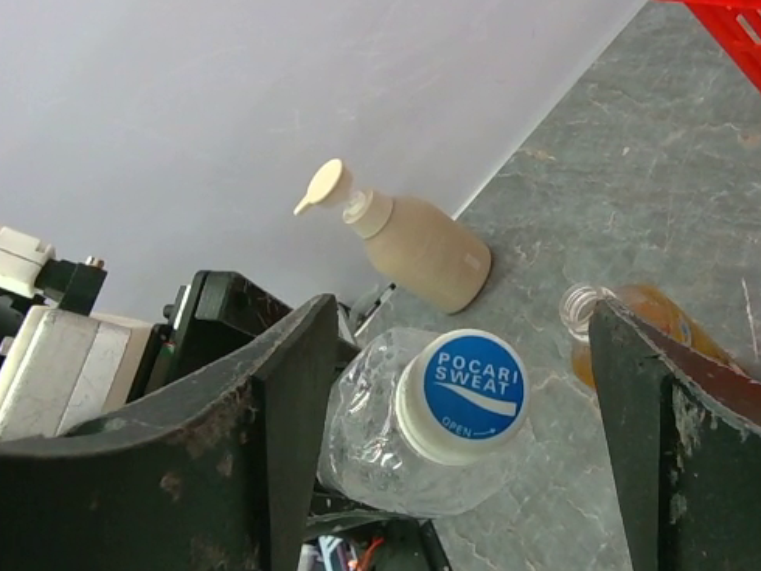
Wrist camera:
### Give the horizontal offset in the image from the fingertips to the beige pump bottle at pixel (416, 244). (in cm)
4.7 to the left

### Report fingertip-to-white cap at pixel (462, 397) range. (in cm) Just the number.
2.1

### how far do the fingers have to go forward to get to the beige pump bottle at pixel (416, 244)
(in cm) Just the number.
28.9

